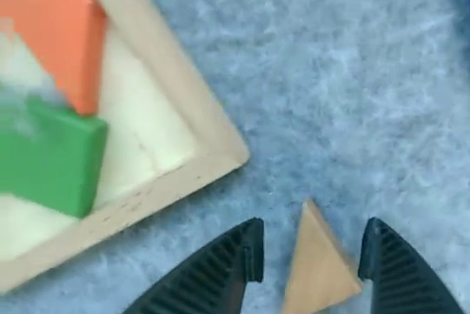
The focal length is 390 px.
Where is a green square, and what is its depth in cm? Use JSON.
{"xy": [49, 157], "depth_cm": 12.3}
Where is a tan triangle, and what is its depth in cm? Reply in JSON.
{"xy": [316, 270], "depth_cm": 12.7}
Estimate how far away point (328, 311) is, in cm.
14.2
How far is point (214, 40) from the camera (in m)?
0.116
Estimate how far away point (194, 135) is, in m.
0.123
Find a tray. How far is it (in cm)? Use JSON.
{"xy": [188, 100], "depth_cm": 11.4}
